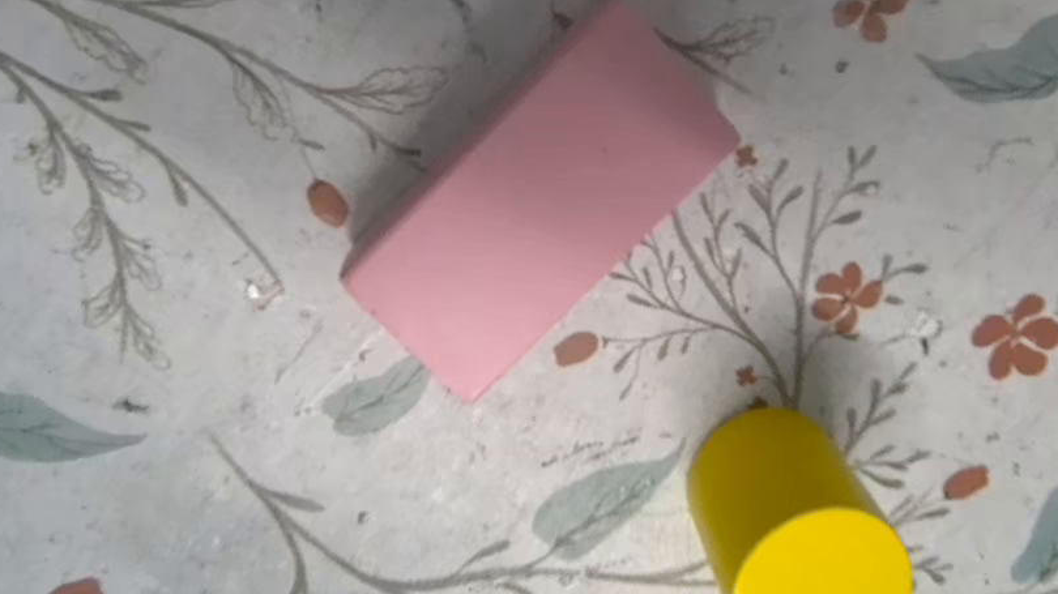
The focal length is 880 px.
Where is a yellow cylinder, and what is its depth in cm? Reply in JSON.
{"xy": [806, 554], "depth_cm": 13.8}
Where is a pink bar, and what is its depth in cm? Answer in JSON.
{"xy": [606, 135], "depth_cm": 13.5}
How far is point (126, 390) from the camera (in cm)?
15.2
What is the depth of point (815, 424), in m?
0.17
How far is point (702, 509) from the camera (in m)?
0.16
